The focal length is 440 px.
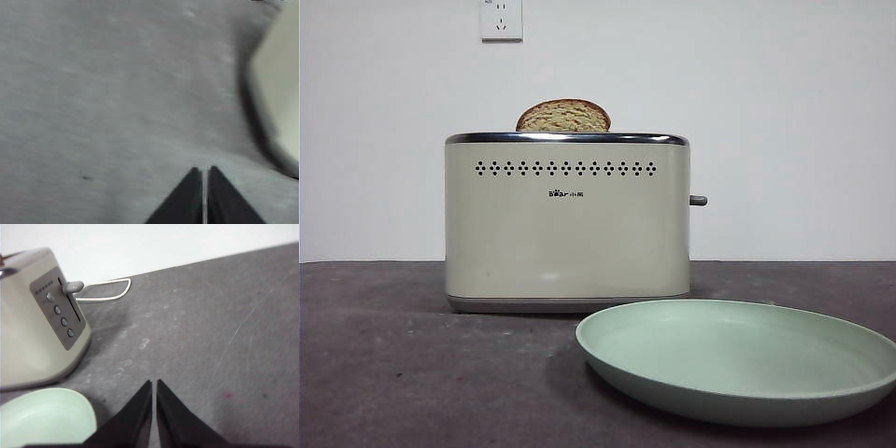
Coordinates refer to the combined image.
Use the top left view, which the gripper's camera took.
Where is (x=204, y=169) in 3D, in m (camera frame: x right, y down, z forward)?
(0.038, 0.040, 0.311)

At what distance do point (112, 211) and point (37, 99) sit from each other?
0.097m

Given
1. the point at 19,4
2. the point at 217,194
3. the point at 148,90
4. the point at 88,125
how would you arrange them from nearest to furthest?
the point at 217,194 → the point at 88,125 → the point at 148,90 → the point at 19,4

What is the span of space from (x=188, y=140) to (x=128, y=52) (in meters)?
0.107

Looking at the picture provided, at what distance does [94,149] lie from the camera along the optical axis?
0.292 metres

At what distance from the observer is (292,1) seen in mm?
340

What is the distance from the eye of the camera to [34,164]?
0.883 ft

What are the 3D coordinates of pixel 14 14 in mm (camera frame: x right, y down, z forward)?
(-110, -81, 375)

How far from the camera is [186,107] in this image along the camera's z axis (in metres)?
0.357

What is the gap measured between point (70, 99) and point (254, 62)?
16.6 cm

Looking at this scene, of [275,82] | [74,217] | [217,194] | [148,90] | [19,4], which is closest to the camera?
[217,194]

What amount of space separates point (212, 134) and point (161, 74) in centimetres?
7.4

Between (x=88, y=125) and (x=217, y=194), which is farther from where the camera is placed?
(x=88, y=125)

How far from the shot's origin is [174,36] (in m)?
0.440

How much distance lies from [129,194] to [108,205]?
0.052 ft

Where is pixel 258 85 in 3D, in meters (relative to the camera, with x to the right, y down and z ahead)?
(0.091, -0.022, 0.361)

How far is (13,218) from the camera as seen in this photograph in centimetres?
24.0

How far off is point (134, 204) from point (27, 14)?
19.7 cm

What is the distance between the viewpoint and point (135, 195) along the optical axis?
0.275m

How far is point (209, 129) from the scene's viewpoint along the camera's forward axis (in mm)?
345

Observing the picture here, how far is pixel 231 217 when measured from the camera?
0.299ft

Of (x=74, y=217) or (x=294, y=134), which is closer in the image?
(x=74, y=217)

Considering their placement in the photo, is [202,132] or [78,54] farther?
[78,54]
